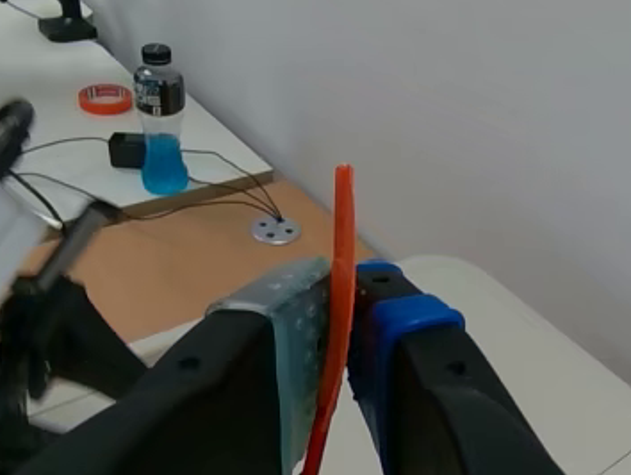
Q: Out of pixel (x=120, y=68) and pixel (x=271, y=299), which one is the farther away? Tell me briefly.
A: Farther: pixel (x=120, y=68)
Q: Find the real distance, not the image one, between pixel (x=120, y=68) and pixel (x=271, y=299). Use inches. Tell me briefly.
A: ~57.0 inches
Q: Can you tell how far pixel (x=419, y=9) is from the camera? Use inches. Tell me briefly.
A: Somewhere near 32.7 inches.
Q: Of pixel (x=245, y=129) and pixel (x=400, y=108), which is a longer way from the camera? Answer in a sentence.
A: It would be pixel (x=245, y=129).
Q: how far is it pixel (x=489, y=213) to pixel (x=245, y=129)
Use inches. Answer in a sentence.
A: I'd say 22.9 inches.
Q: what depth is pixel (x=489, y=213) at
Use inches. Tell me briefly.
A: Depth: 32.6 inches.
Q: How much distance separates the camera from pixel (x=220, y=361)? Use inches. Tell me briefly.
A: 3.6 inches from the camera.
